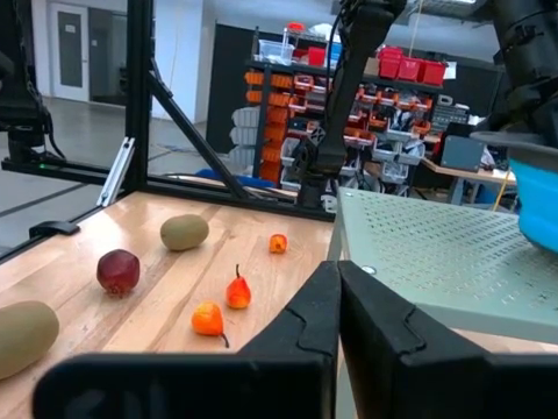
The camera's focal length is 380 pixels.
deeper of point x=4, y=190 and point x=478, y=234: Point x=4, y=190
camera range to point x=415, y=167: 248 centimeters
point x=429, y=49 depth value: 474 centimeters
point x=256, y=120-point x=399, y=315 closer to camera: Point x=399, y=315
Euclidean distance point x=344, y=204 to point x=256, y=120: 263 centimeters
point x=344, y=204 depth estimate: 35 centimeters
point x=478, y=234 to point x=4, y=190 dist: 348 centimeters
